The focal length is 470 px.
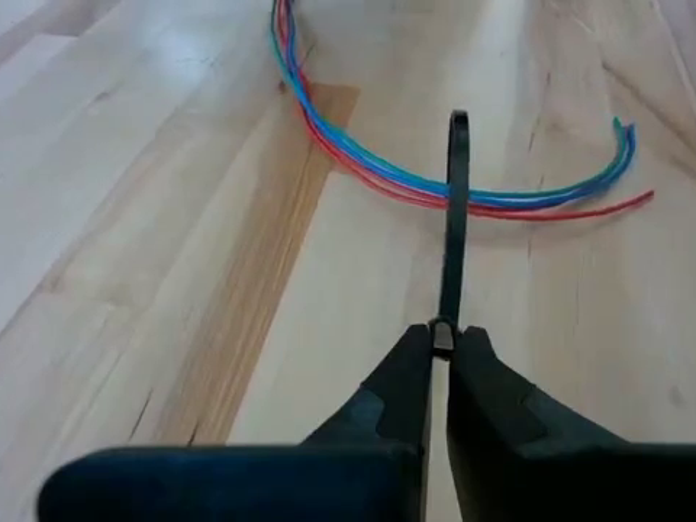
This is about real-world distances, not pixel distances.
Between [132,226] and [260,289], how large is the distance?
6.6cm

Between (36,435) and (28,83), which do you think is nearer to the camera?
(36,435)

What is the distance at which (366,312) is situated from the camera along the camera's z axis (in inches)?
6.83

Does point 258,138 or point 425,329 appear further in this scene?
point 258,138

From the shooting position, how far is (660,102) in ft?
0.82

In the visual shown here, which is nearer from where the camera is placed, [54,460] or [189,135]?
[54,460]

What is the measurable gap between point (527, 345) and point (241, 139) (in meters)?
0.17

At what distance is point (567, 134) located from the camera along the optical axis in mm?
234

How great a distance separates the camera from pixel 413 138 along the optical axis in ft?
0.77

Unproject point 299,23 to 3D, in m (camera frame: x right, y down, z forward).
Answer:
(-0.031, -0.157, 0.315)

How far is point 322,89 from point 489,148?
10.0 cm

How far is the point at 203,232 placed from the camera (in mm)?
201

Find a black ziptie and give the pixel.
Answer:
[453,218]

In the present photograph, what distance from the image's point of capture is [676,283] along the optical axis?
0.17m

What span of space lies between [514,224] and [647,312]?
0.06 meters

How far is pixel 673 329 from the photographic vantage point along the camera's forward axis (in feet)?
0.53

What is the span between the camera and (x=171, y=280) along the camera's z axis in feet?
0.61

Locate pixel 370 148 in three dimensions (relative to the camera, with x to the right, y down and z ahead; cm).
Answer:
(1.2, -5.5, 23.2)
